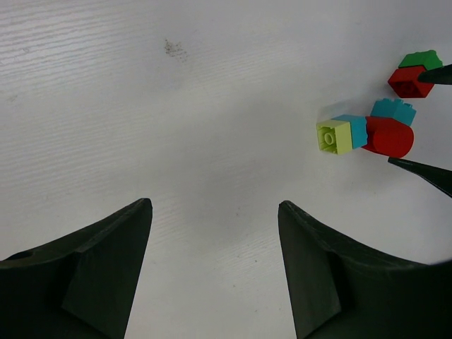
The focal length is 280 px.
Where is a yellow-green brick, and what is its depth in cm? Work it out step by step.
Pixel: (333, 132)
Edge pixels: (333, 120), (336, 153)
Size in pixels = √((336 - 333)² + (153 - 120)²) = 33 px
Actual size ≈ 3.5 cm
Depth = focal length · actual size / size in pixels = 280 · 3.5 / 33 = 29.7 cm
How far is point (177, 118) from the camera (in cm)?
25.7
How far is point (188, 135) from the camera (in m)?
0.265
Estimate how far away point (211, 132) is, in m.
0.271
